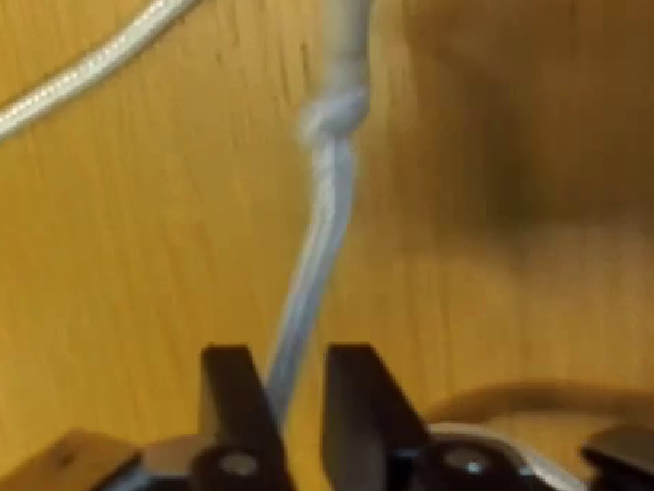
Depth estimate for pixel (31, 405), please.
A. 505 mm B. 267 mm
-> B
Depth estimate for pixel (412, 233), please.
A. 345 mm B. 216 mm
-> B
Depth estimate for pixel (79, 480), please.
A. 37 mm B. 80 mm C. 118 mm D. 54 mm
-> C
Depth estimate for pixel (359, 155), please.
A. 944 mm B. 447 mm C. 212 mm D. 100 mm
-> C
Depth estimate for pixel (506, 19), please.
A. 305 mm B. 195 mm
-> B
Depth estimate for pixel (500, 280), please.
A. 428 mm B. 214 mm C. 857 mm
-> B
